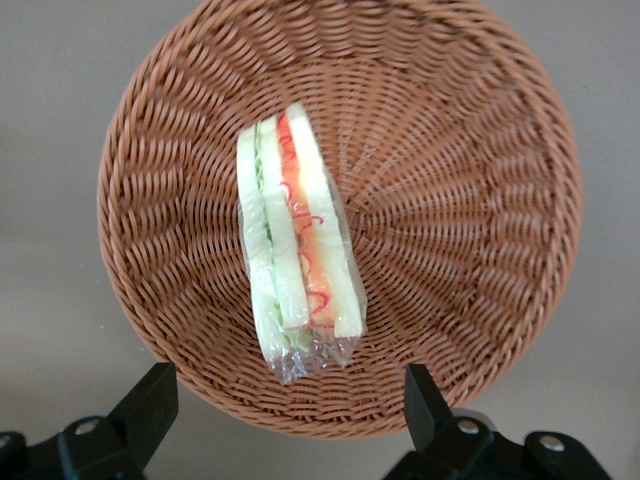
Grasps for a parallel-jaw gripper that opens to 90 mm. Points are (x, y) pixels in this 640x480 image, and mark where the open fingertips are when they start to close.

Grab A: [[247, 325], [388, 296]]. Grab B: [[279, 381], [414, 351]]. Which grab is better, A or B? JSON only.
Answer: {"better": "A", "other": "slips"}

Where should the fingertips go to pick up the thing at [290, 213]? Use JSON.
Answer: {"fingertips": [[242, 321], [381, 247]]}

